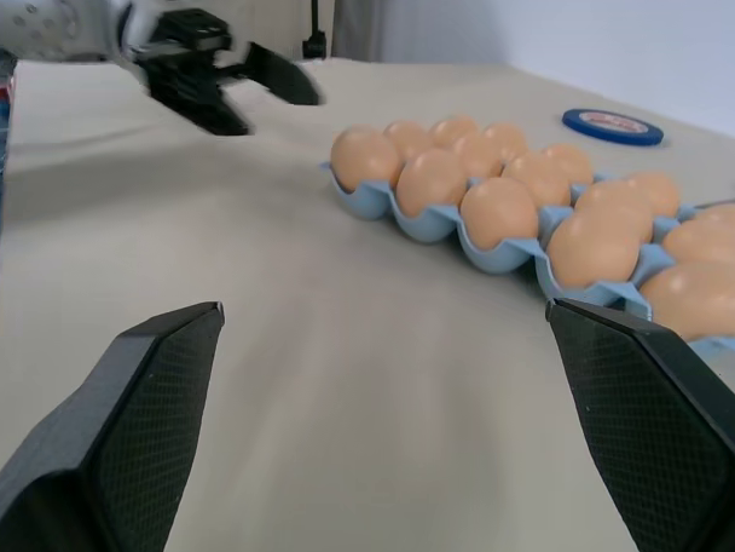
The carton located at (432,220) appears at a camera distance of 266 millimetres.
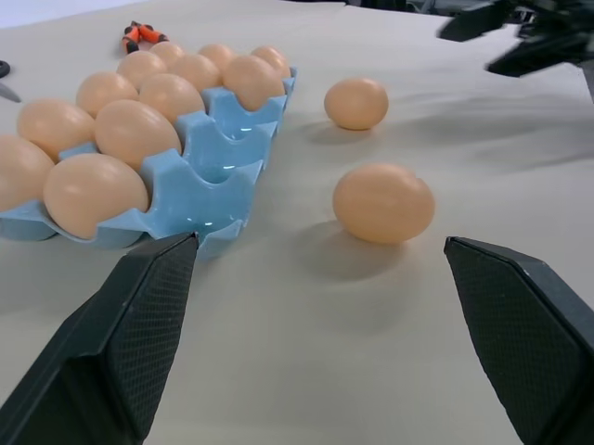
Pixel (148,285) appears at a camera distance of 68 millimetres.
